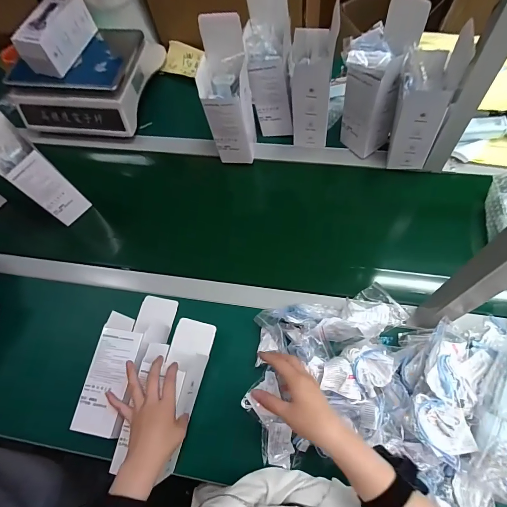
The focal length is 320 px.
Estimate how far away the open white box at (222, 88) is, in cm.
60.7
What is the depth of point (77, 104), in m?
0.710
